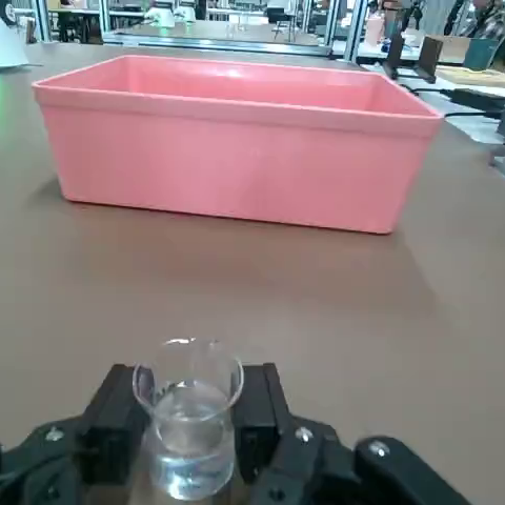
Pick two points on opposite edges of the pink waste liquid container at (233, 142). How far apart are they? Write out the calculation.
Actual size ≈ 29.9 cm
Opposite edges: (44, 119), (423, 157)
Size in the image = √((423 - 44)² + (157 - 119)²) = 381 px
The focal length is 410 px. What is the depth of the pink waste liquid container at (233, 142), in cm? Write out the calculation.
Distance from the camera = focal length · actual size / size in the image = 410 · 29.9 / 381 = 32.2 cm
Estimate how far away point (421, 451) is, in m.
0.178
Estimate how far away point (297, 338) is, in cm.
23.6
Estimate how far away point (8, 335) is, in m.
0.226
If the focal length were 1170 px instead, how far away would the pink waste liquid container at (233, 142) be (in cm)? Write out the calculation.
Distance from the camera = focal length · actual size / size in the image = 1170 · 29.9 / 381 = 91.8 cm
